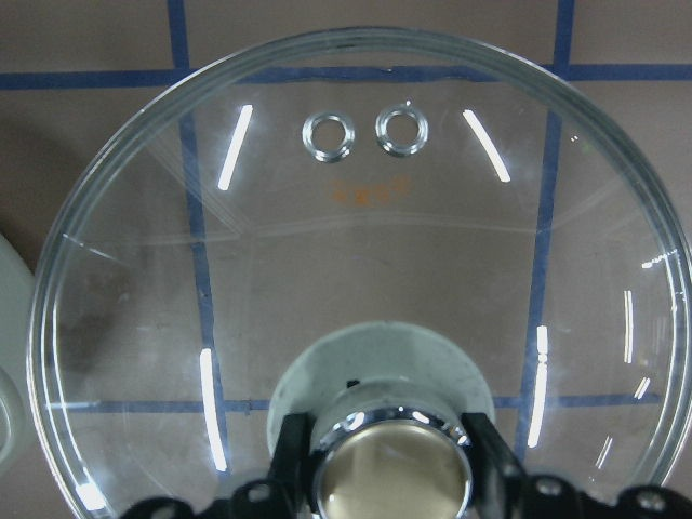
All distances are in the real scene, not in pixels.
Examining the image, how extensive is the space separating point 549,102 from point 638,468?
14.9 centimetres

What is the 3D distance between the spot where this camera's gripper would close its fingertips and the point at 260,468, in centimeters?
24.9

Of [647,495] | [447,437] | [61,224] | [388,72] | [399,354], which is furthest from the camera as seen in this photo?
[388,72]

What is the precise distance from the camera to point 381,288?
0.353 m

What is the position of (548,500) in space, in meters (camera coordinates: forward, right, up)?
(0.105, 0.042, -0.051)

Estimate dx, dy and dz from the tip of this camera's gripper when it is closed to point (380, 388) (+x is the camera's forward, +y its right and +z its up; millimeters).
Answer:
(-20, -3, 22)

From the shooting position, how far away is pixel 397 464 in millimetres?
127

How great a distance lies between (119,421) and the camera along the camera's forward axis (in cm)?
35.5

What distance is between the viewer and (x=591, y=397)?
366mm

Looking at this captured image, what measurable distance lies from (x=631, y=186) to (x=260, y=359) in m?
0.274

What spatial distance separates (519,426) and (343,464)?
11.79 inches

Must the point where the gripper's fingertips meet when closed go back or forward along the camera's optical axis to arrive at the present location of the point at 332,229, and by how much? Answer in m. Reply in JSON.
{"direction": "forward", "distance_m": 0.182}

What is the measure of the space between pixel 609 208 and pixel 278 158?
8.27 inches

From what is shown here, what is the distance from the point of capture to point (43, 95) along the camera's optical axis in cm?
31.5

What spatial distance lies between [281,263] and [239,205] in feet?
0.160

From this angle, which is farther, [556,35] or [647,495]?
[556,35]

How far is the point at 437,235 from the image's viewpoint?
343 mm

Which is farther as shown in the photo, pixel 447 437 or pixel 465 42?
pixel 465 42

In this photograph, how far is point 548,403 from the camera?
368 millimetres

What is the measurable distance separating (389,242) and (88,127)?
210 millimetres

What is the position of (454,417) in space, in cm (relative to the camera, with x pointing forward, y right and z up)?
(13.7, 2.9, -4.3)

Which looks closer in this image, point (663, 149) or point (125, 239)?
point (125, 239)

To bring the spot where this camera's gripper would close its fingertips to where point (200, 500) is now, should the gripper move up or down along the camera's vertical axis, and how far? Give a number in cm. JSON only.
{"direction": "down", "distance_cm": 11.8}

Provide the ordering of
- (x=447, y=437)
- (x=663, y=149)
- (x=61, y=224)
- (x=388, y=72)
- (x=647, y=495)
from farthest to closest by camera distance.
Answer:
(x=663, y=149) → (x=388, y=72) → (x=61, y=224) → (x=447, y=437) → (x=647, y=495)

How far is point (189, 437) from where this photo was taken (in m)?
0.368

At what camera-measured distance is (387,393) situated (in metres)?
0.137

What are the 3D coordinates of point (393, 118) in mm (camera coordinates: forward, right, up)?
(315, 28, 89)
